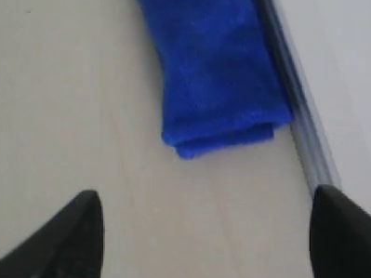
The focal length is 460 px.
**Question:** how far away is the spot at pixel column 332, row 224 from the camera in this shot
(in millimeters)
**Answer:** 106 mm

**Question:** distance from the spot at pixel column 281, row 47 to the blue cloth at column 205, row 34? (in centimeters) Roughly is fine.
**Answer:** 5 cm

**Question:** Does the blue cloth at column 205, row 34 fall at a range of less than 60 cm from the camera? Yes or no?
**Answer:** Yes

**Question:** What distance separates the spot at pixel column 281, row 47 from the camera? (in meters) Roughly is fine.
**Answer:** 0.27 m

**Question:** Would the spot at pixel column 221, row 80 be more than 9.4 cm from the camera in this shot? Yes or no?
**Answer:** Yes

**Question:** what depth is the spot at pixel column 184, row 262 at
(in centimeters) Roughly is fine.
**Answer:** 26 cm

